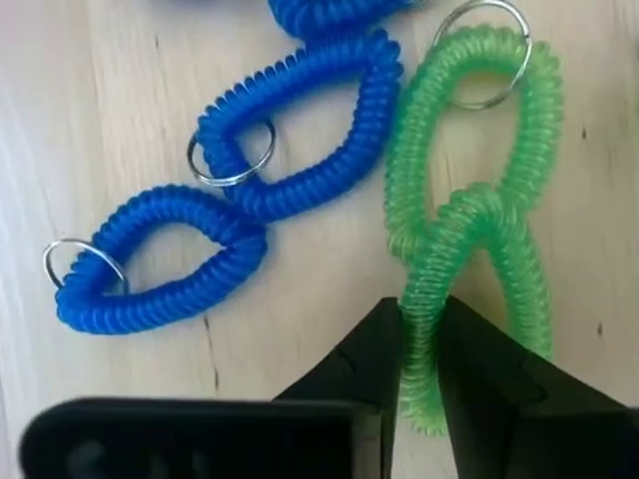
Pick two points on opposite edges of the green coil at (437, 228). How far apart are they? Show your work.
True size ≈ 3.4 cm
Edge pixels: (386, 226), (530, 232)
Size in the image = √((530 − 386)² + (232 − 226)²) = 144 px
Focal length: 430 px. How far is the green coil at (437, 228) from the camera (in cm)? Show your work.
Depth = focal length × true size ÷ size in the image = 430 × 3.4 ÷ 144 = 10.2 cm
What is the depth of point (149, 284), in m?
0.12
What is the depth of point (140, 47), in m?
0.12
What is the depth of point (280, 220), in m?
0.11
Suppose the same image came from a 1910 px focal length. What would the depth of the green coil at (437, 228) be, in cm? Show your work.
Depth = focal length × true size ÷ size in the image = 1910 × 3.4 ÷ 144 = 45.1 cm
